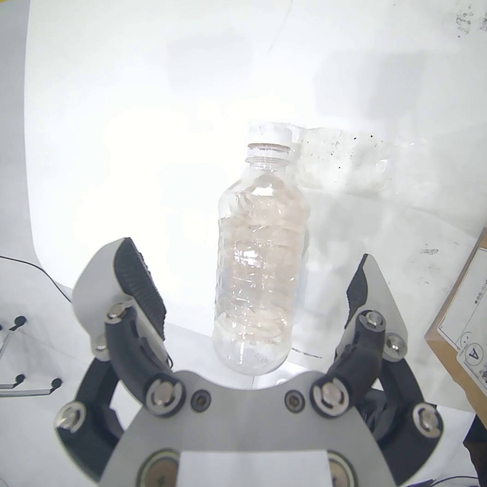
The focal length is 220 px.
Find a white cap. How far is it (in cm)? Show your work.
Pixel: (271, 132)
Edges: (248, 132), (291, 135)
Size in the image = sqrt((291 - 248)^2 + (135 - 132)^2) = 43 px
Real size: about 2.8 cm
Depth = focal length * real size / size in the image = 220 * 2.8 / 43 = 14.3 cm
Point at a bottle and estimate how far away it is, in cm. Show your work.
Pixel: (263, 210)
Edges: (218, 247), (302, 251)
Size in the image = sqrt((302 - 218)^2 + (251 - 247)^2) = 84 px
Real size: about 5.8 cm
Depth = focal length * real size / size in the image = 220 * 5.8 / 84 = 15.2 cm
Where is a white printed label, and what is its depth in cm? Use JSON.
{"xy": [484, 339], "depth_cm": 13.1}
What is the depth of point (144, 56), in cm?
18.2
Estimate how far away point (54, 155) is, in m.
0.230
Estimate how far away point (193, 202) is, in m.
0.207
